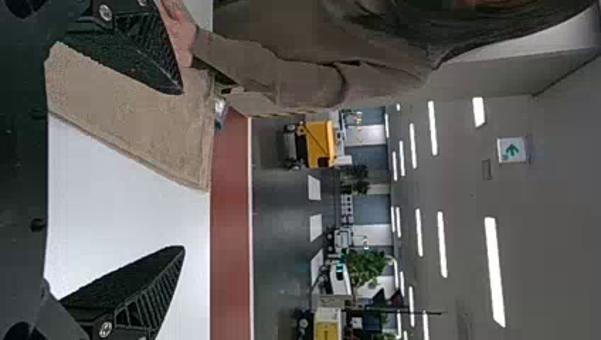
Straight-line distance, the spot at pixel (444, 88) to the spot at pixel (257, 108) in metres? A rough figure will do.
~1.6 m

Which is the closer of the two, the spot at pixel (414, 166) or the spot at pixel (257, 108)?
the spot at pixel (257, 108)

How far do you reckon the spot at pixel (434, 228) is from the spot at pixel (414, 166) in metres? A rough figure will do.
~2.0 m

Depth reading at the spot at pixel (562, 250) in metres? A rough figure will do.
~2.4 m

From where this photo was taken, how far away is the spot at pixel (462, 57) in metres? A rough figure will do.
~2.1 m

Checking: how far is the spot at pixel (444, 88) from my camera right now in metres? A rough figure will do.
~2.5 m

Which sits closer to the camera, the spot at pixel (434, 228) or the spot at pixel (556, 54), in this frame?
the spot at pixel (556, 54)

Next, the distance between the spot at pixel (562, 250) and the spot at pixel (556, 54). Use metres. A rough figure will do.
~1.5 m

